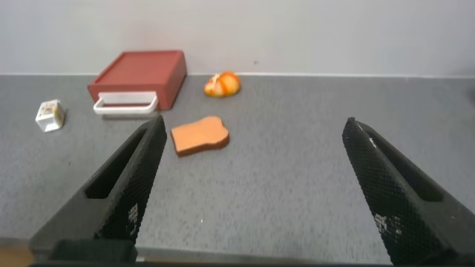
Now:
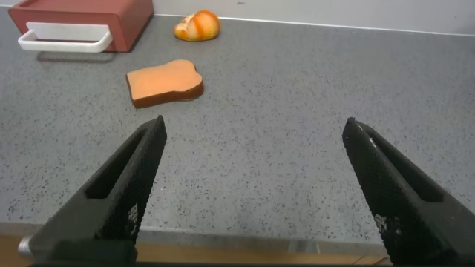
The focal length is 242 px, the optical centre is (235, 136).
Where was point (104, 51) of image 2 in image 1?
[152, 111]
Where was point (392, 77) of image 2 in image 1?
[387, 121]
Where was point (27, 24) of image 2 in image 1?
[99, 94]
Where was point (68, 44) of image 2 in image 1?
[128, 108]
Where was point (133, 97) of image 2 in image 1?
[177, 149]
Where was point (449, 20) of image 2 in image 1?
[441, 65]
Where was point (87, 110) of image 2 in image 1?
hidden
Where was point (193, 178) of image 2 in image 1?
[224, 212]
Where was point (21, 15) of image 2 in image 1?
[95, 89]
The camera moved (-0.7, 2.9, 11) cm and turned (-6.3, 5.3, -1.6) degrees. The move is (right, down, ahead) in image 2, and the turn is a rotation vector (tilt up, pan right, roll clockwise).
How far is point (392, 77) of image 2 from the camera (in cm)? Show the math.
Match in image 1: (387, 121)
Lens distortion: small
With the camera's turn undone = (387, 121) rotated by (6.3, -5.3, 1.6) degrees = (360, 99)
Shift in x = 360 - 392 = -32 px
Pixels from centre = 360 - 235 = 125 px
Depth = (focal length · move right - pixels from centre · move ahead) / shift = (242 · (-0.7) - 125 · 11) / (-32) = (-169.4 - 1375) / (-32) = -1544.4 / (-32) = 48.3 cm
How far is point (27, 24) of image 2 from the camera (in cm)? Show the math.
Match in image 1: (99, 94)
Lens distortion: small
With the camera's turn undone = (99, 94) rotated by (6.3, -5.3, 1.6) degrees = (65, 58)
Shift in x = 65 - 27 = 38 px
Pixels from centre = 65 - 235 = -170 px
Depth = (focal length · move right - pixels from centre · move ahead) / shift = (242 · (-0.7) - (-170) · 11) / 38 = (-169.4 - (-1870)) / 38 = 1700.6 / 38 = 44.8 cm
